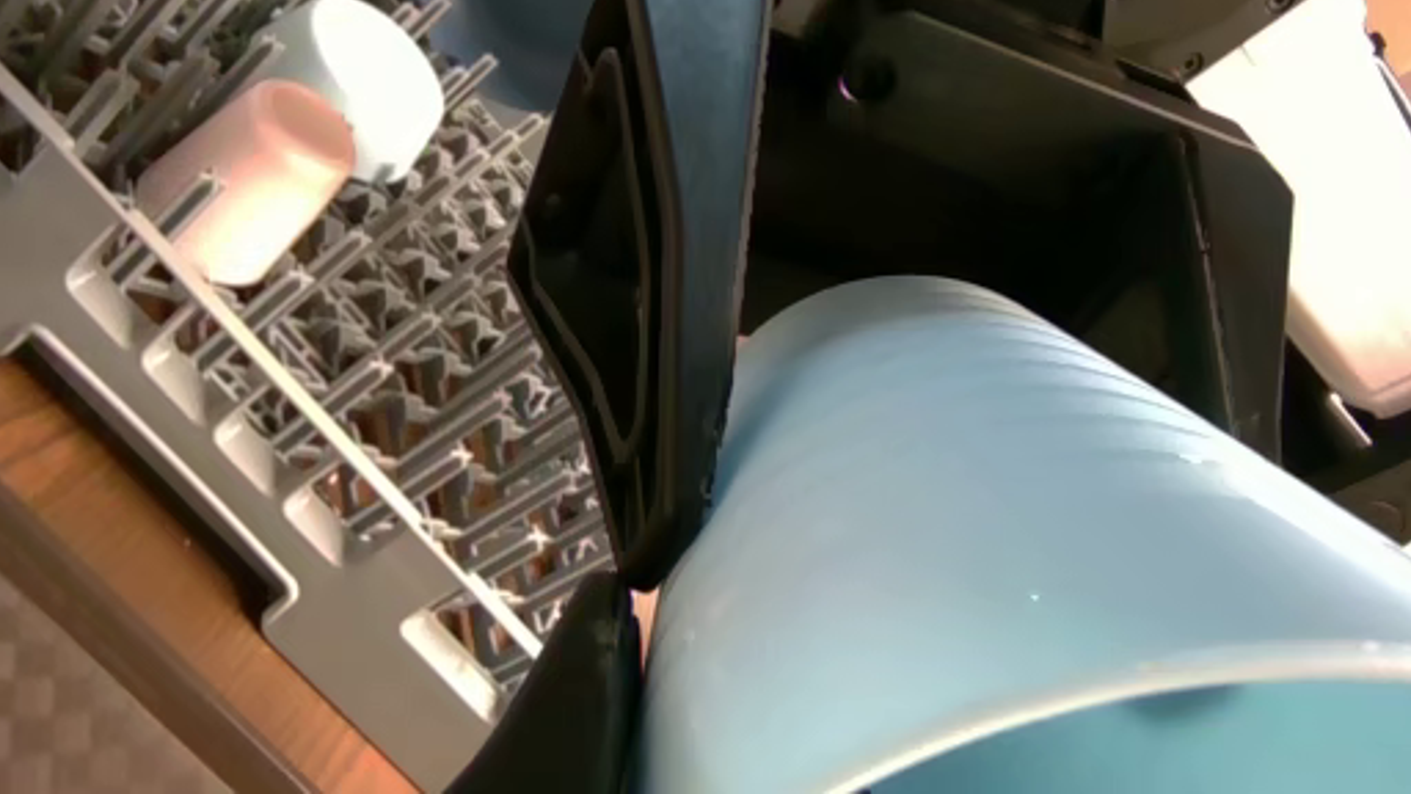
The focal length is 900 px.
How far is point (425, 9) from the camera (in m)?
0.651
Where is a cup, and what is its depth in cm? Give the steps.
Pixel: (354, 53)
Edges: (295, 10), (422, 148)
Size in pixels = sqrt((422 - 295)^2 + (148 - 10)^2) = 188 px
True size ≈ 10.2 cm
Distance = focal length * true size / size in pixels = 900 * 10.2 / 188 = 48.8 cm
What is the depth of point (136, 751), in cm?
32.0
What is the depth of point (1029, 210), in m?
0.147
